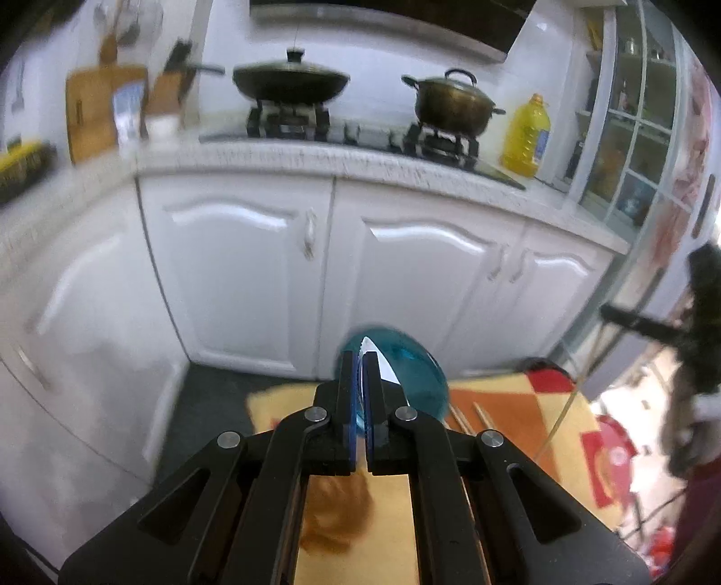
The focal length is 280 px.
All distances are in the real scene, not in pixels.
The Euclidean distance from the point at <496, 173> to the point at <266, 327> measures 74.5 cm.
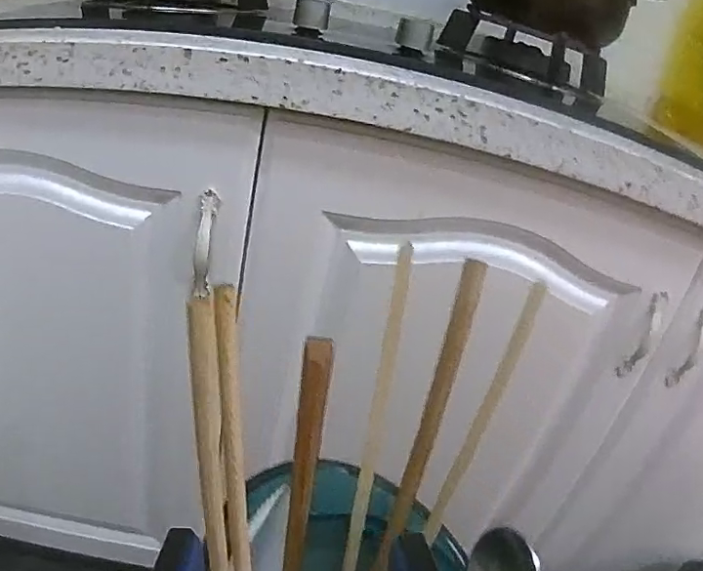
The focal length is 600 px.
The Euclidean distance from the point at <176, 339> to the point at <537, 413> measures 39.7 cm.
